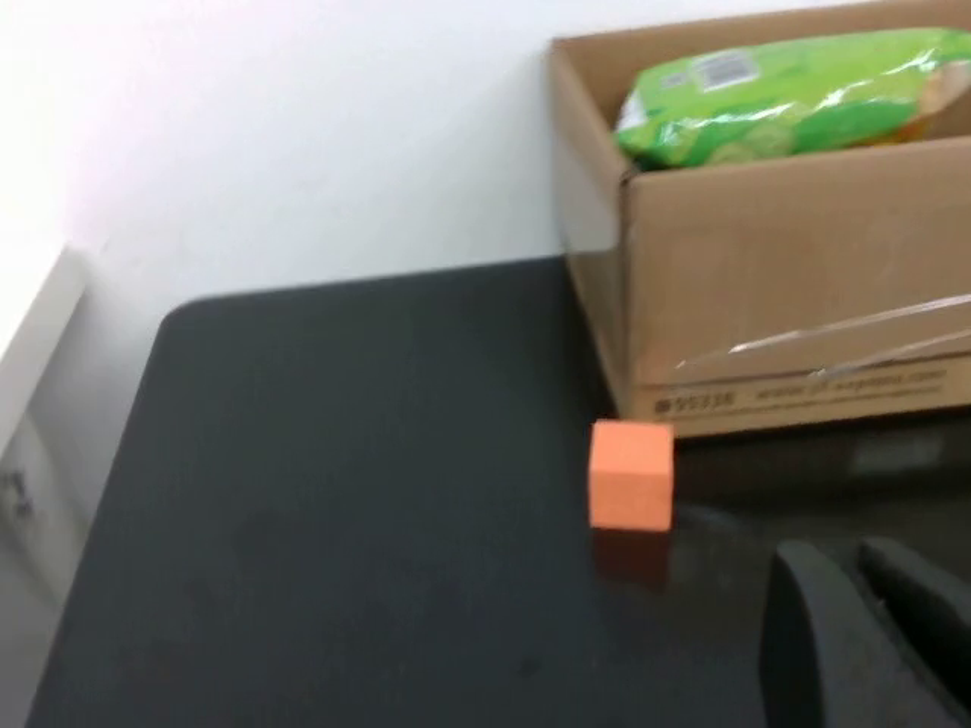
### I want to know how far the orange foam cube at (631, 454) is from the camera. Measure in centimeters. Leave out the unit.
42.6

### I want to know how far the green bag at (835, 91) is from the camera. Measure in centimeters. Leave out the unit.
49.0

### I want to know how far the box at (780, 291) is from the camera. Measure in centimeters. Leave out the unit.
42.6

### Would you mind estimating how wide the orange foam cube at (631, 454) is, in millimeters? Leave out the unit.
38

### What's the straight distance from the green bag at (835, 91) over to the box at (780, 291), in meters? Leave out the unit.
0.138

